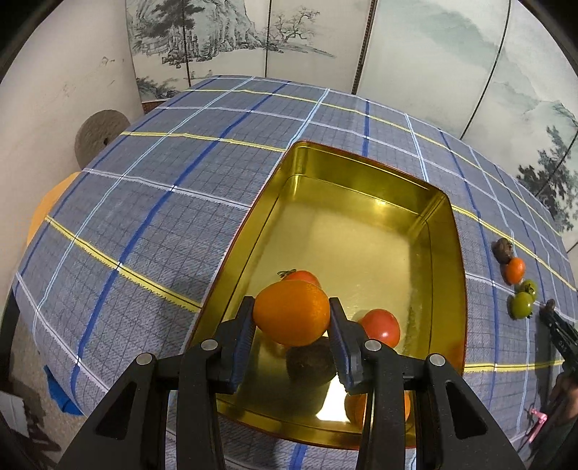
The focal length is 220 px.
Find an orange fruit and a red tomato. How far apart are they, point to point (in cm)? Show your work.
Orange fruit: pixel (289, 310), depth ≈ 9.6 cm
Red tomato: pixel (380, 325), depth ≈ 13.5 cm
Gap across the image ≈ 6.7 cm
Depth gap = 13.5 - 9.6 = 3.9 cm
Straight-line distance = sqrt(gap across the image^2 + depth gap^2) = sqrt(6.7^2 + 3.9^2) = 7.8 cm
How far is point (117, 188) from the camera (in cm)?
22.2
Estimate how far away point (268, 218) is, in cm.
20.5
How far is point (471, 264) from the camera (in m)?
0.205
